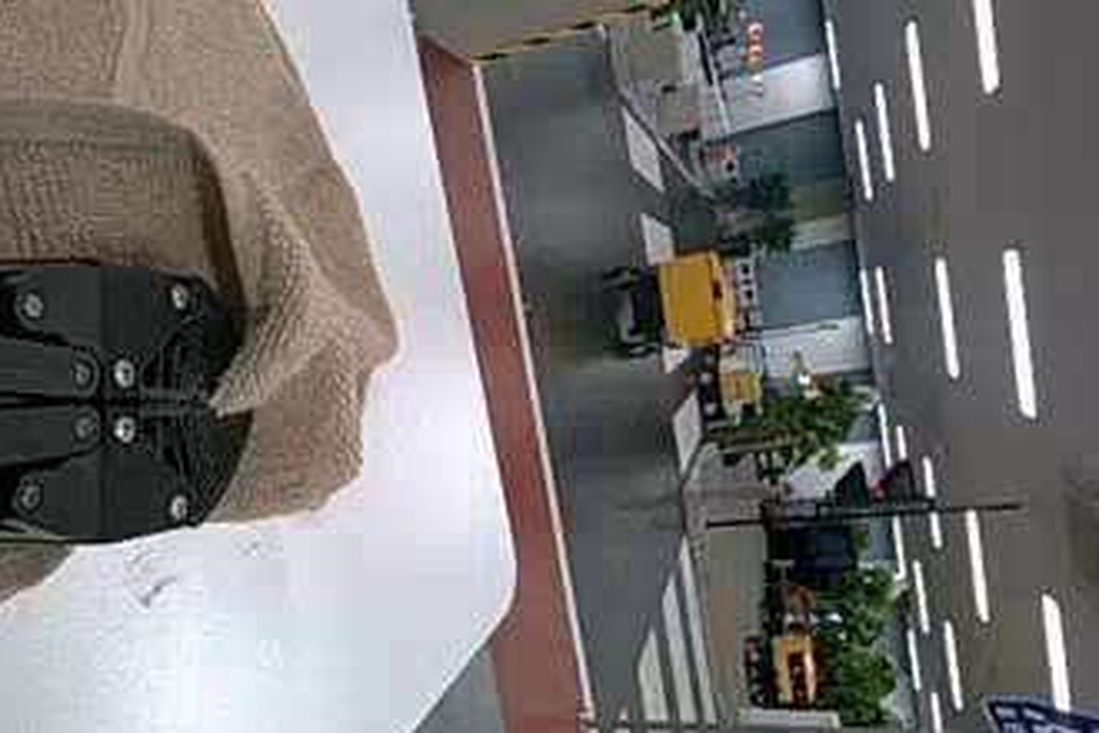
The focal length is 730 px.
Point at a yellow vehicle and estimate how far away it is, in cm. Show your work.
Position in the image: (677, 294)
Opposite edges: (665, 263), (678, 345)
Size in pixels = √((678 - 665)² + (345 - 263)²) = 83 px
Physical size ≈ 53.7 cm
Depth = focal length · physical size / size in pixels = 730 · 53.7 / 83 = 472.3 cm
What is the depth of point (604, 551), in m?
3.914
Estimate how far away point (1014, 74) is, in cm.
488.9
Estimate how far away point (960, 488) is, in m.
8.165
